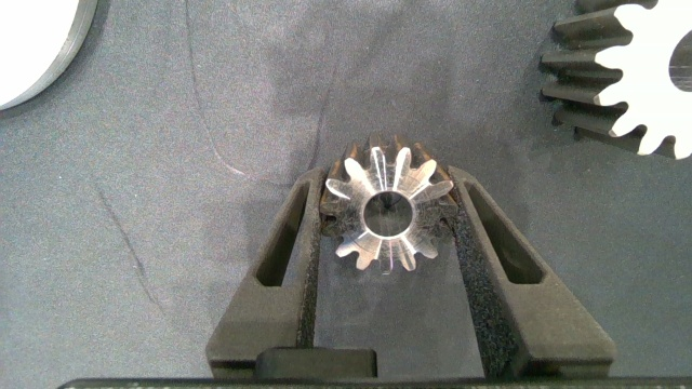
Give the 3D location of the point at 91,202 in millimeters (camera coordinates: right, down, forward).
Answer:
(-101, 3, 135)

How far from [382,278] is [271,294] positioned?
0.248ft

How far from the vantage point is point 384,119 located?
12.0 centimetres

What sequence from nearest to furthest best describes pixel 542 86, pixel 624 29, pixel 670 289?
pixel 624 29 < pixel 542 86 < pixel 670 289

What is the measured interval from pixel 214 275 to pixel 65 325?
78mm

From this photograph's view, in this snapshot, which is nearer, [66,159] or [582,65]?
[582,65]

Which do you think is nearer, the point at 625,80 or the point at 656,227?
the point at 625,80

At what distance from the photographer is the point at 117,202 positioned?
0.442ft

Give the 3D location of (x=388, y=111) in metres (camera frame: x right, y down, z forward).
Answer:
(0.013, -0.028, 0.119)

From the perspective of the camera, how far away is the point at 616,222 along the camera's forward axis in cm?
13.0

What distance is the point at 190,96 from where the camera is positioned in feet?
0.39

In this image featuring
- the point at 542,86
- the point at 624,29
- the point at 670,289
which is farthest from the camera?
the point at 670,289

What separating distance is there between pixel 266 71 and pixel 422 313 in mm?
112

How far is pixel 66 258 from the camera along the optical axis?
0.14 metres

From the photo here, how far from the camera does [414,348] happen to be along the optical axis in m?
0.15

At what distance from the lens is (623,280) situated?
138 millimetres

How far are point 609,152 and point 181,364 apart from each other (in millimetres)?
198

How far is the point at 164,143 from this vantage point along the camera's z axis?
12.6 centimetres

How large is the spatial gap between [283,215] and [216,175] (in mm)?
45

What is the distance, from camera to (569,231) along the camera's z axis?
0.13m

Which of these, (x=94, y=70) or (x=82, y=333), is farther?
(x=82, y=333)

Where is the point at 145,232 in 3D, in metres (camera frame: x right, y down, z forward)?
(-0.082, 0.015, 0.139)

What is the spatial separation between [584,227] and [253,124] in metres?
0.13
